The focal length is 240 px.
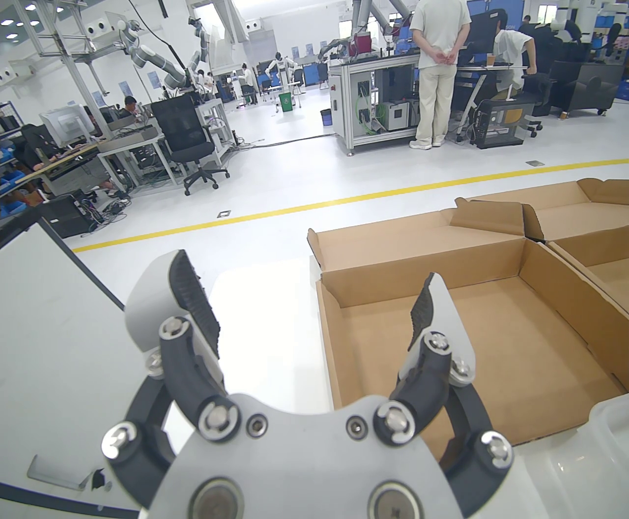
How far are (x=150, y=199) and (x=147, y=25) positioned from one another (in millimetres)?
2580

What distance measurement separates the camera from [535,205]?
0.501m

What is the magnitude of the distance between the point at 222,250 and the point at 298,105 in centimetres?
531.7

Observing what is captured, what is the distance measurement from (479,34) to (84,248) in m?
4.741

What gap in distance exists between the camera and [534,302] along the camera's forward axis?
31.3 centimetres

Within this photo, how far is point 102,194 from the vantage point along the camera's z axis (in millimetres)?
3412

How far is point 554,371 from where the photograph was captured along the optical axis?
0.243m

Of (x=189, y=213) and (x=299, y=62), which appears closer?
(x=189, y=213)

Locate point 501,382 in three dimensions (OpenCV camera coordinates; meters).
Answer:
(0.221, 0.134, 0.250)

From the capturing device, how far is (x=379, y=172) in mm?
2410

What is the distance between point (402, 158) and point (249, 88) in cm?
521.8

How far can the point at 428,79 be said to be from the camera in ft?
7.428

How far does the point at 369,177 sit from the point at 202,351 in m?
2.550

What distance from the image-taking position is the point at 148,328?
0.086 m

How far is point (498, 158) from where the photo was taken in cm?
222.7

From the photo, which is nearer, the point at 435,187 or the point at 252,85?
the point at 435,187

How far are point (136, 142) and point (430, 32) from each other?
3.604 metres

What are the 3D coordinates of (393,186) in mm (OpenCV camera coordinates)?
(809, -705, 2143)

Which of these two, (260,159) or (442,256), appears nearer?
(442,256)

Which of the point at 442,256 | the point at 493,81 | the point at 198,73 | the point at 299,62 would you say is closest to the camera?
the point at 442,256

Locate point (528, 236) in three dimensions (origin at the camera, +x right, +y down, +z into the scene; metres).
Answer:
(0.337, -0.040, 0.336)

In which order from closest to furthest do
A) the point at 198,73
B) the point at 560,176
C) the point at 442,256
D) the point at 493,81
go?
the point at 442,256, the point at 560,176, the point at 493,81, the point at 198,73

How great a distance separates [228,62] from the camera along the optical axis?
4.153 m
